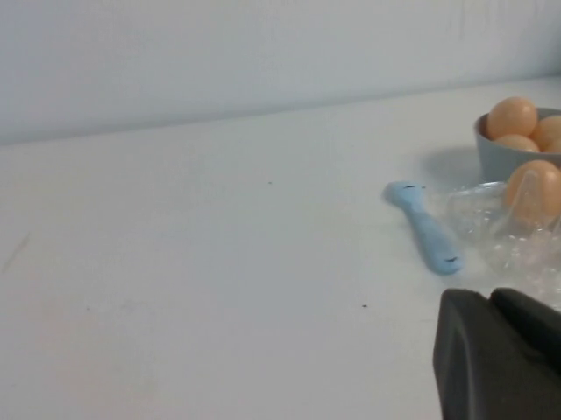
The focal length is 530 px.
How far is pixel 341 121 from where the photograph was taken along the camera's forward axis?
72.2cm

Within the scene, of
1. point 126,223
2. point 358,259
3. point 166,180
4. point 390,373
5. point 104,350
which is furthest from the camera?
point 166,180

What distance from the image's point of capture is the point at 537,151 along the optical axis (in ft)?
1.596

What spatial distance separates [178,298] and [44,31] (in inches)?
18.00

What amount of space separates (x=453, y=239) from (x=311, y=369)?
17.5 centimetres

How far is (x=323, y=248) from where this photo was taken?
0.458 m

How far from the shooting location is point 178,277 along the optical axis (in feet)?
1.458

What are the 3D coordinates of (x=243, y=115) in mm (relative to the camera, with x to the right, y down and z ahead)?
(-58, -146, 780)

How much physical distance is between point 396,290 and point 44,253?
32.4cm

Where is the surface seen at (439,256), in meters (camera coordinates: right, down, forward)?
(0.122, 0.032, 0.417)

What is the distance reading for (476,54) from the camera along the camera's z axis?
778 millimetres

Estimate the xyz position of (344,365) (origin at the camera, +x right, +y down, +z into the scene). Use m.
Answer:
(0.039, 0.096, 0.341)

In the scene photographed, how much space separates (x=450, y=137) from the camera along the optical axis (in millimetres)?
631

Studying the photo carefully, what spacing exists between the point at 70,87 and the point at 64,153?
0.302 feet

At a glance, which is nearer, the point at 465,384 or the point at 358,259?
the point at 465,384

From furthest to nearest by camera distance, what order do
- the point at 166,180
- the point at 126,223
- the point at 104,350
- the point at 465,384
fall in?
the point at 166,180 → the point at 126,223 → the point at 104,350 → the point at 465,384

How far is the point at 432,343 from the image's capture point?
13.75 inches

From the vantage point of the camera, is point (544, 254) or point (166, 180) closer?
point (544, 254)

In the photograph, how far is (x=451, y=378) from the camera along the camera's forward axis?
10.7cm

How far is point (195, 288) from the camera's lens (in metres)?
0.429

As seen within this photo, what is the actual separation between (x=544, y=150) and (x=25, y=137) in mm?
659

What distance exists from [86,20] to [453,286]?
560mm

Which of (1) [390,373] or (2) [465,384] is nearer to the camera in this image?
(2) [465,384]
